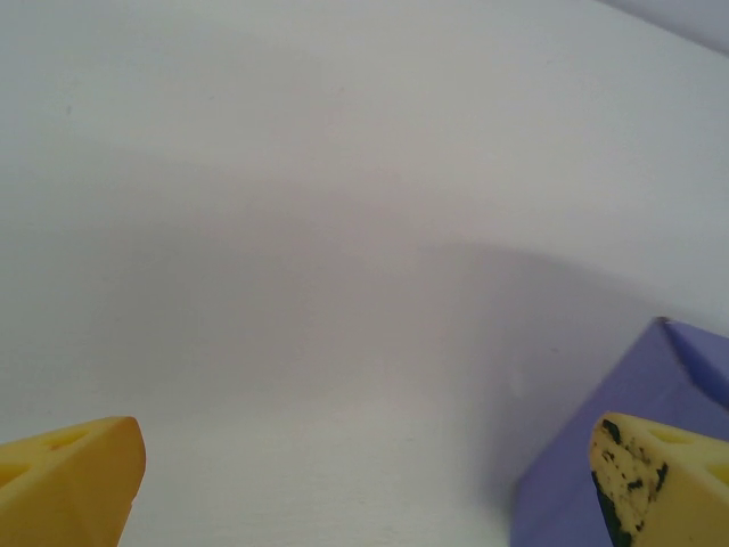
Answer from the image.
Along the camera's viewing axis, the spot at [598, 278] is 28.4 cm out.
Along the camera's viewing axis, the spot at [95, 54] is 20.3 cm out.
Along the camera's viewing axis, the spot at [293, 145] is 22.8 cm out.
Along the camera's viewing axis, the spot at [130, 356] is 16.7 cm out.
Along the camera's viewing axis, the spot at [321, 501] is 17.5 cm out.
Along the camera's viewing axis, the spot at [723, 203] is 38.2 cm out.
